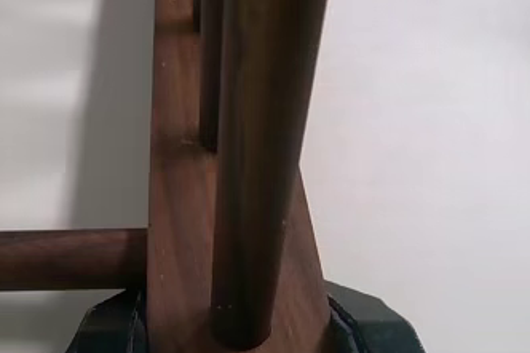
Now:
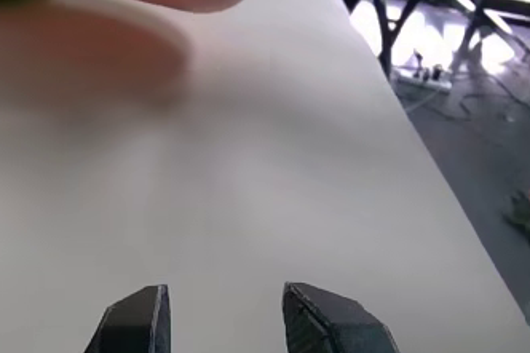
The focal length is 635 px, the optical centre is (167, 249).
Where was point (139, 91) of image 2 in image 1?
out of view
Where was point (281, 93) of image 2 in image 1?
out of view
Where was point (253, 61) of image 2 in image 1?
out of view
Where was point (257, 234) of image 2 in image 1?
out of view
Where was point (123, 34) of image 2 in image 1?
out of view
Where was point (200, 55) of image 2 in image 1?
out of view
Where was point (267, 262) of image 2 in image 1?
out of view
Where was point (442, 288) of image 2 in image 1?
out of view
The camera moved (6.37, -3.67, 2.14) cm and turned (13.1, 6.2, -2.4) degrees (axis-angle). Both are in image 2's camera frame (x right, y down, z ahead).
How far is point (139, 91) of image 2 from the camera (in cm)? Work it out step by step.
Match in image 1: out of view, so can't triangulate
Depth ≈ 30.3 cm
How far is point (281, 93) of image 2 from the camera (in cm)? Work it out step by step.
Match in image 1: out of view, so can't triangulate
Depth ≈ 33.3 cm
